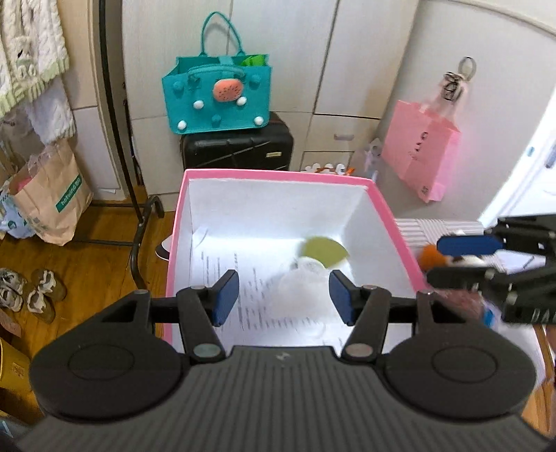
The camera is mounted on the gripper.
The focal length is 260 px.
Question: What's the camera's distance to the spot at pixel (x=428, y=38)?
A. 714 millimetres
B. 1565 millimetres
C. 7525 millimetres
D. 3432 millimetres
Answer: A

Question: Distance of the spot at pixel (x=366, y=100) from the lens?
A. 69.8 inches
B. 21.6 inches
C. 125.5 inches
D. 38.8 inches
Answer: D

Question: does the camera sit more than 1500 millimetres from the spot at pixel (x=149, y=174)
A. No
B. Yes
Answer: A

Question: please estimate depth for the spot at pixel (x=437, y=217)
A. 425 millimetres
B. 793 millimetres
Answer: B

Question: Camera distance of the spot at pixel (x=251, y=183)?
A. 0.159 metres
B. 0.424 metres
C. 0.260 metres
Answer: C

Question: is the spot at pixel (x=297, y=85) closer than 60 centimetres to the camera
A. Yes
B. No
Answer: B

